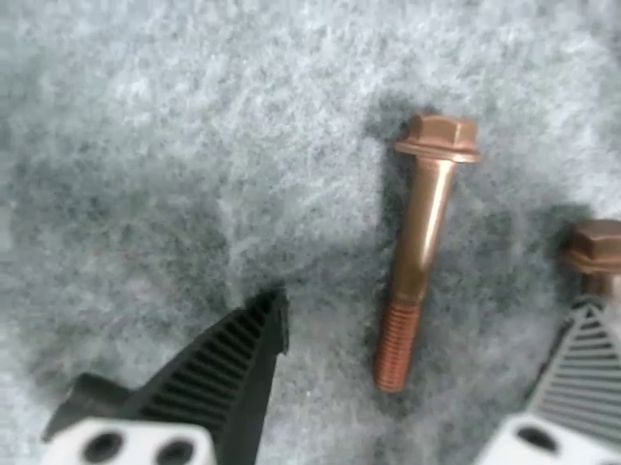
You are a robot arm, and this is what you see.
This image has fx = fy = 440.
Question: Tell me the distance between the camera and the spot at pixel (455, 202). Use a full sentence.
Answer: From the lens, the spot at pixel (455, 202) is about 12.1 centimetres away.

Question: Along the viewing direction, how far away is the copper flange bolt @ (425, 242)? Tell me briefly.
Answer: The depth of the copper flange bolt @ (425, 242) is 11.1 centimetres.

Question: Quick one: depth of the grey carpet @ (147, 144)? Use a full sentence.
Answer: From the viewpoint of this photo, the grey carpet @ (147, 144) is 11.5 centimetres away.

